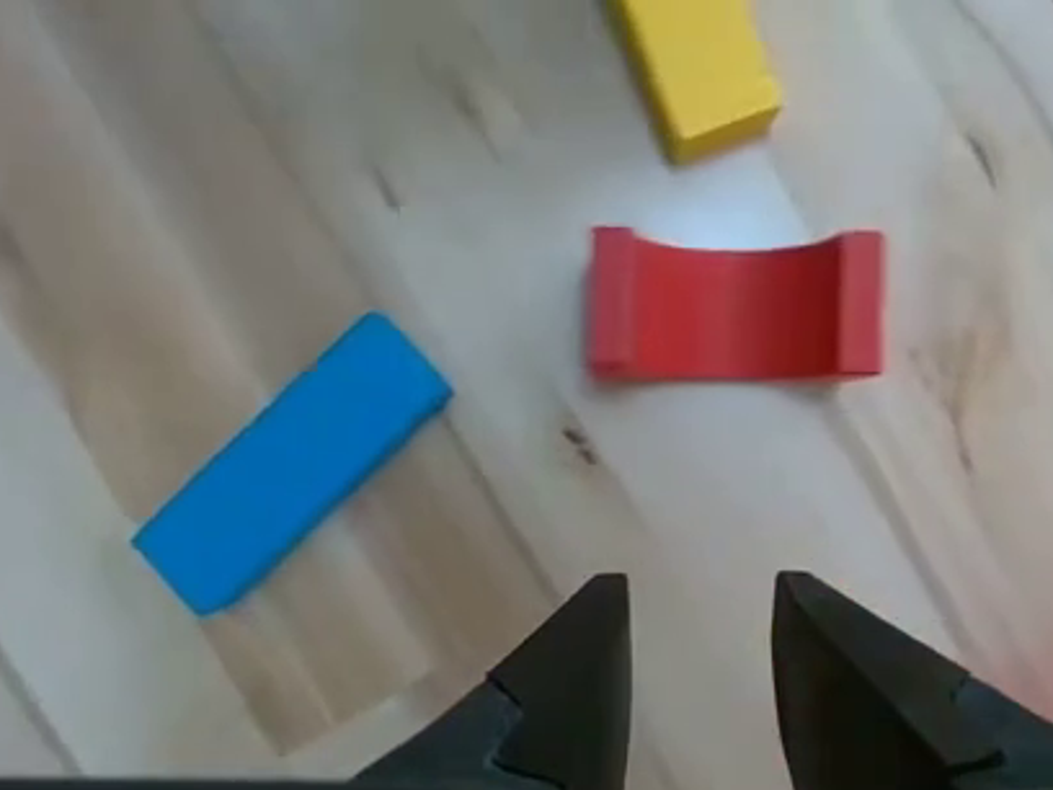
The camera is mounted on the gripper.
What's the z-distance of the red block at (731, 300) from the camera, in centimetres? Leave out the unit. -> 19
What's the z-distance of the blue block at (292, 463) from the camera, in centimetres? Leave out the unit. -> 19
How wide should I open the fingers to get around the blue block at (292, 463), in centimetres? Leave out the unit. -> 3
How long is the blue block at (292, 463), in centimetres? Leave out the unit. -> 8
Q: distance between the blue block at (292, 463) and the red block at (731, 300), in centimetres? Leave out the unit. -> 10
